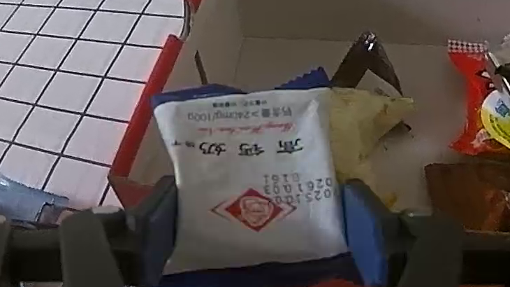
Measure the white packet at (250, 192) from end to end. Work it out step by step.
True size: about 4.8 cm
Edges: (241, 94), (257, 264)
Size in pixels = sqrt((257 - 241)^2 + (264 - 94)^2) = 171 px
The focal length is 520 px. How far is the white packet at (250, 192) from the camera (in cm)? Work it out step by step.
Distance from the camera = focal length * true size / size in pixels = 520 * 4.8 / 171 = 14.6 cm
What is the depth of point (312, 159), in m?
0.141
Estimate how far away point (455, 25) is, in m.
0.365
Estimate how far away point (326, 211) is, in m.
0.134
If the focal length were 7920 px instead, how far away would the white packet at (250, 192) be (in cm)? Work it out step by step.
Distance from the camera = focal length * true size / size in pixels = 7920 * 4.8 / 171 = 222.3 cm
